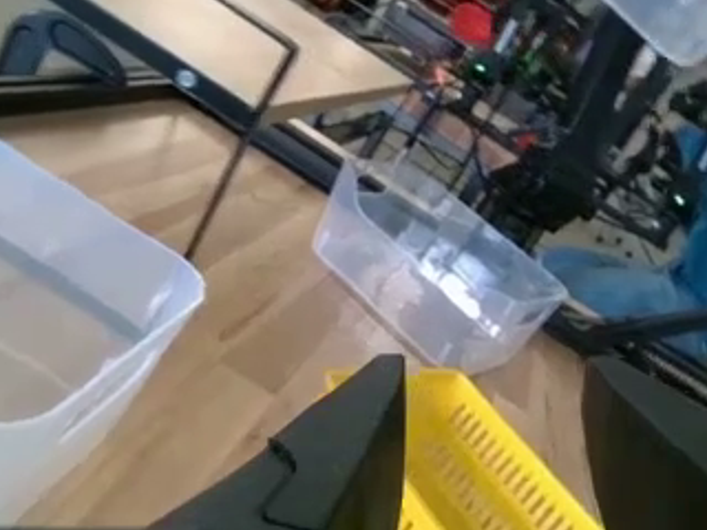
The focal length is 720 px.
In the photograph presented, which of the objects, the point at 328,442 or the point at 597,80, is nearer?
the point at 328,442

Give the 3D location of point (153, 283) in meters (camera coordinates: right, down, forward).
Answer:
(-0.087, 0.008, 0.331)

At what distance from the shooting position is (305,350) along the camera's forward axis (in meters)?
0.475

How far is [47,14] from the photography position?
63.8cm

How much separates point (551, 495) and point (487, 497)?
4.0cm

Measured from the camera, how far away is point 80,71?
0.654 metres

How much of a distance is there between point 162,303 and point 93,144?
0.295 metres

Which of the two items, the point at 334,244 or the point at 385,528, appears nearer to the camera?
the point at 385,528

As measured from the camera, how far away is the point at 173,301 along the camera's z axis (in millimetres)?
320

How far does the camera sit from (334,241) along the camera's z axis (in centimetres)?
60.4

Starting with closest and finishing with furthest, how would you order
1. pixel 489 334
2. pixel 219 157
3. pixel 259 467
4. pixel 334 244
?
pixel 259 467 < pixel 489 334 < pixel 334 244 < pixel 219 157

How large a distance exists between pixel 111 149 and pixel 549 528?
432mm

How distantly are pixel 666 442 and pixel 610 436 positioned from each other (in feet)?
0.054

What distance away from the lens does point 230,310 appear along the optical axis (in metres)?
0.474

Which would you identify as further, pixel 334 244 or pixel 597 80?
pixel 597 80

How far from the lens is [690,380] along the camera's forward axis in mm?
731

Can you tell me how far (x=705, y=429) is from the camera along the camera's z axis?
0.075m

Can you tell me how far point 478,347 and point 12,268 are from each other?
320 millimetres

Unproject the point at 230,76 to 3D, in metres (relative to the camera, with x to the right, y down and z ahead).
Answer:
(-0.058, -0.091, 0.356)

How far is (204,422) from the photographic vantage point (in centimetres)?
37.0

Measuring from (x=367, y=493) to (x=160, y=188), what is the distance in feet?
1.721

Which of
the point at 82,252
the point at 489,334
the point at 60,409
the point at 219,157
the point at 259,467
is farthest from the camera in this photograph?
the point at 219,157

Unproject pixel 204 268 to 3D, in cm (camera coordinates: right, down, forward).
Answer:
(-9.9, 0.2, 50.2)
